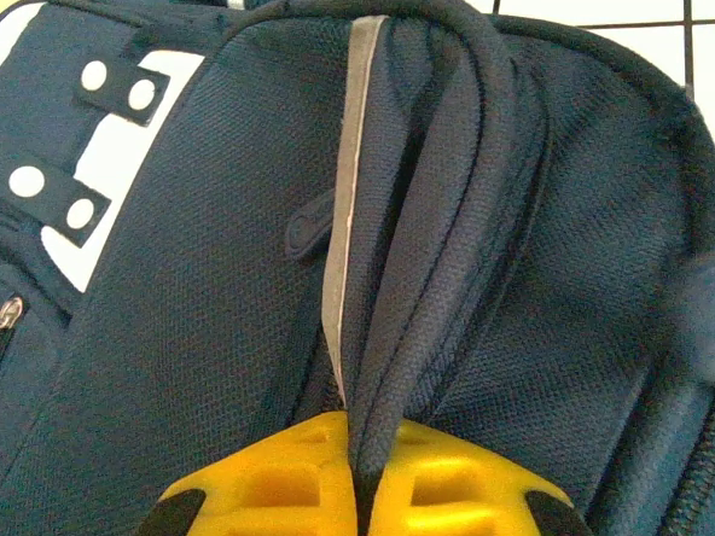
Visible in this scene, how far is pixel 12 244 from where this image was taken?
0.675ft

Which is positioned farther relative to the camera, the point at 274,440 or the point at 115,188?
the point at 115,188

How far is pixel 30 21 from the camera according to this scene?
25.6cm

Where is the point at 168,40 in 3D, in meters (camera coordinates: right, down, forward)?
(-0.092, -0.110, 0.228)

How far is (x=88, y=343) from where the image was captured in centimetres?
16.1

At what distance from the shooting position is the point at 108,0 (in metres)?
0.25

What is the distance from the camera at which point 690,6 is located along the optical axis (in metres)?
0.26

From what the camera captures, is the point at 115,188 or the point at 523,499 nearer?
the point at 523,499

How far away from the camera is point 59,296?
0.626 ft

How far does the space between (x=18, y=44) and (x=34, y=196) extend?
0.337ft

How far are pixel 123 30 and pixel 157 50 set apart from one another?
0.084 feet

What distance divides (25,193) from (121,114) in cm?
5.6

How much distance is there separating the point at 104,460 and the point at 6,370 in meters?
0.08

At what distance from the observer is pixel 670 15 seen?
259 mm

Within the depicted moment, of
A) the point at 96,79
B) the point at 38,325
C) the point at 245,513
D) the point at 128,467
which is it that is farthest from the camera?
the point at 96,79

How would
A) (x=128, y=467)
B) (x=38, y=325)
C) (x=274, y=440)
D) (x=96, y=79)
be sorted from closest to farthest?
(x=274, y=440) → (x=128, y=467) → (x=38, y=325) → (x=96, y=79)

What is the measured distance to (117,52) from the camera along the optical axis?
0.23 m

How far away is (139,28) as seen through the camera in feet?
0.77

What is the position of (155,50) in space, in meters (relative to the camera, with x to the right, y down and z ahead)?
(-0.099, -0.107, 0.230)

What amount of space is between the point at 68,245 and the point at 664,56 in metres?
0.30

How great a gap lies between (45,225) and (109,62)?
0.09 meters

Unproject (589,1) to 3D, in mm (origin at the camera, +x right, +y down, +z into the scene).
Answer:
(134, -153, 276)

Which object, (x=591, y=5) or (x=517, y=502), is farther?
(x=591, y=5)
